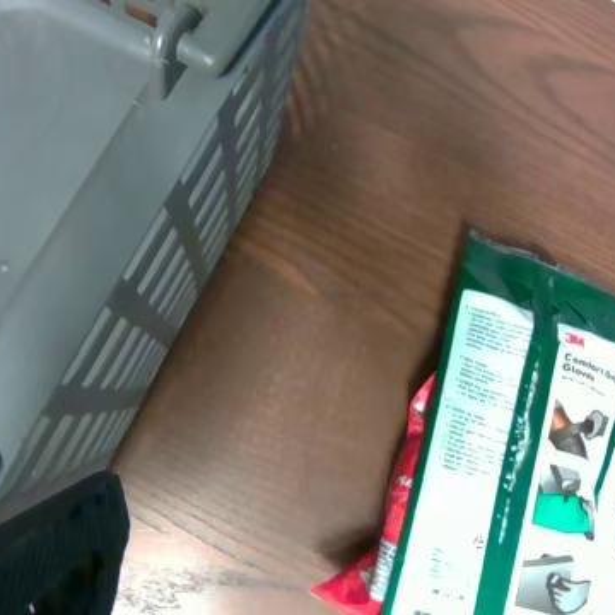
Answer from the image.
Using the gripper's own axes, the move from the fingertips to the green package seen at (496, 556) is 8 centimetres to the right, 21 centimetres down and 16 centimetres forward.
